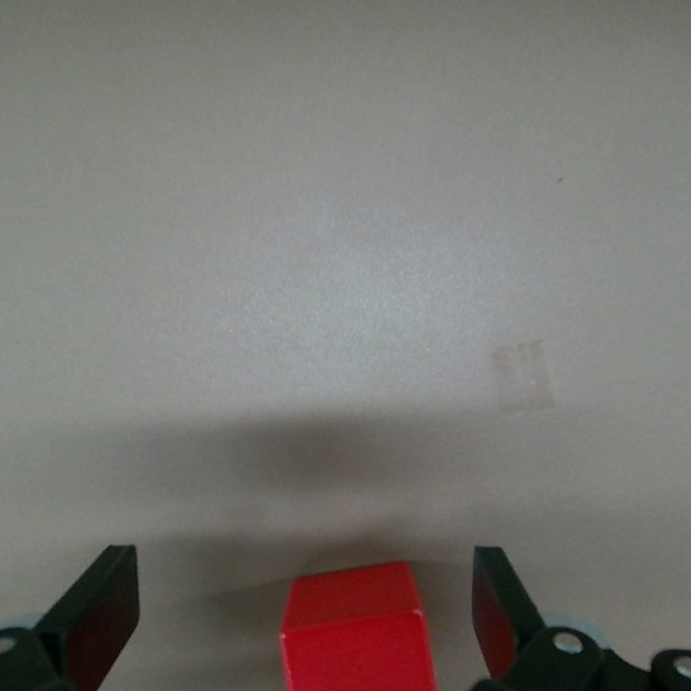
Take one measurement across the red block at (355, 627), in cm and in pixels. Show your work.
Actual span ≈ 4.9 cm
Edges: (283, 627), (425, 627)
Span in pixels = 425 − 283 = 142 px
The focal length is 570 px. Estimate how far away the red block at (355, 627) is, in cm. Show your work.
Depth = focal length × actual span / span in pixels = 570 × 4.9 / 142 = 19.7 cm
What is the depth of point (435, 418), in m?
0.241
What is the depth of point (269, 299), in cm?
24.2
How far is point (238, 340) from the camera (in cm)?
24.1
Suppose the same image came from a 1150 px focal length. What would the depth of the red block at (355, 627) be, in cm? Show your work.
Depth = focal length × actual span / span in pixels = 1150 × 4.9 / 142 = 39.7 cm
